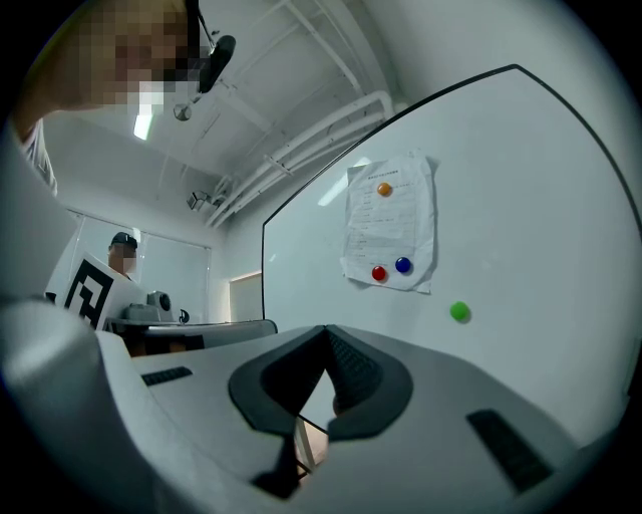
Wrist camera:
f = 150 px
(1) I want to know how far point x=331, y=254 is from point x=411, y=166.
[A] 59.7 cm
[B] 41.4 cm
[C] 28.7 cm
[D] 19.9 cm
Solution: [C]
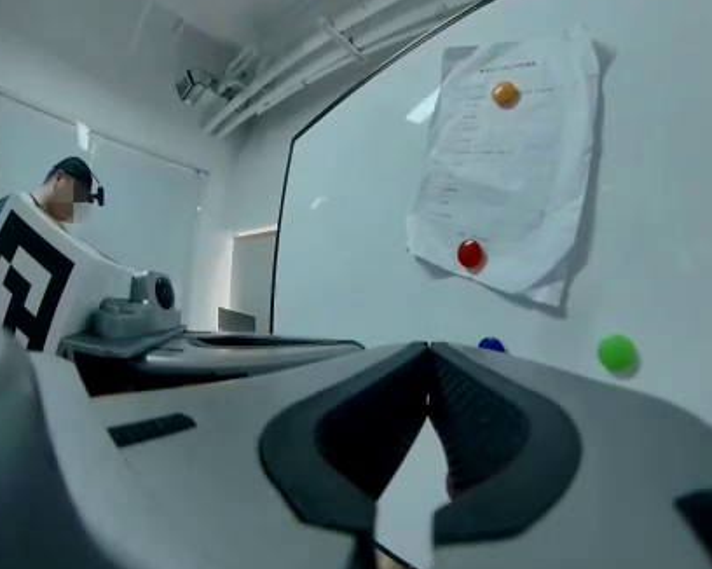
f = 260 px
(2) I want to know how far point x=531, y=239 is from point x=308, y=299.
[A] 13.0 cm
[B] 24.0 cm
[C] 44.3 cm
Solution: [C]
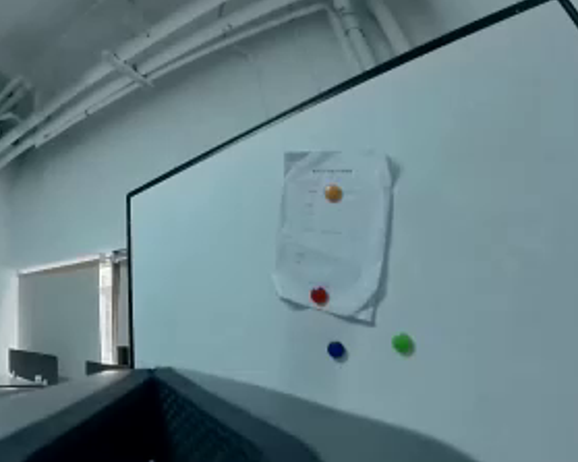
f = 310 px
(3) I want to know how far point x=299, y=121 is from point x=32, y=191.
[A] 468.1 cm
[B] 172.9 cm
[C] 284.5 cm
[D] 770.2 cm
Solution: [C]
